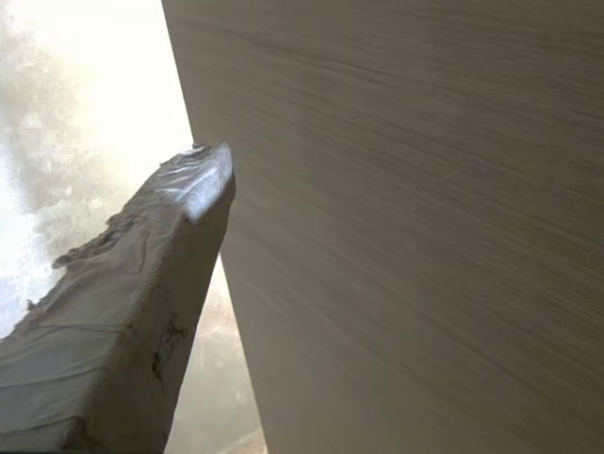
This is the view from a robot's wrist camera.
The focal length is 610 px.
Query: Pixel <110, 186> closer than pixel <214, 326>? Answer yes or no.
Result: Yes
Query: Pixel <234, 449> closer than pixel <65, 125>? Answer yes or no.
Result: No
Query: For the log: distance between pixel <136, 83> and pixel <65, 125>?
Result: 0.055 m
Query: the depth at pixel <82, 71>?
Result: 0.445 m
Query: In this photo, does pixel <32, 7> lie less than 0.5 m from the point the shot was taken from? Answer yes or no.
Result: Yes
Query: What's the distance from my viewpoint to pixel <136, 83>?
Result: 0.463 m
